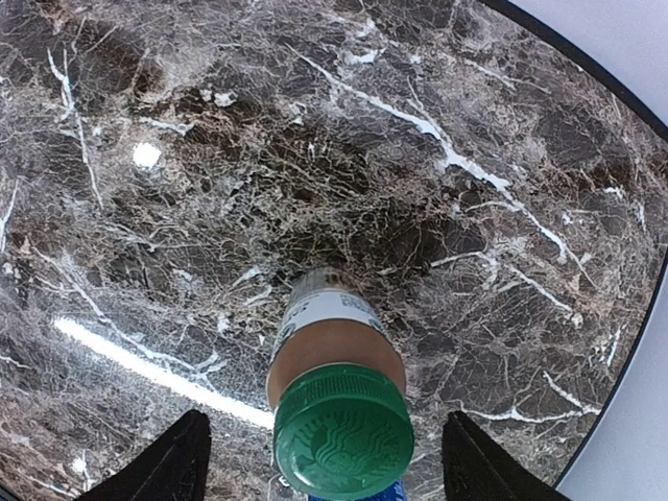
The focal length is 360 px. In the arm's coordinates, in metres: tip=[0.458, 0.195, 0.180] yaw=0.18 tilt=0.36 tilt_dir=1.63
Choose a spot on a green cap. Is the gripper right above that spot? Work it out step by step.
Green cap: at (341, 425)
Going straight down, the gripper lands at: (325, 432)
Gap right in the image ≈ 0.004 m
Gap up in the image ≈ 0.007 m
Image right, in the arm's axes = (cos(yaw), sin(yaw)) = (cos(0.18), sin(0.18)) = (0.984, 0.179)
Image up, in the arm's axes = (-sin(yaw), cos(yaw)) = (-0.179, 0.984)
Move = gap right · image right + gap up · image up = 0.004 · (0.984, 0.179) + 0.007 · (-0.179, 0.984) = (0.003, 0.008) m
Target = tip + move = (0.458, 0.195) + (0.003, 0.008) = (0.461, 0.203) m
Length of the move = √(0.003² + 0.008²) = 0.009 m
Lined up (within 0.02 m)? 0.009 < 0.02, so yes
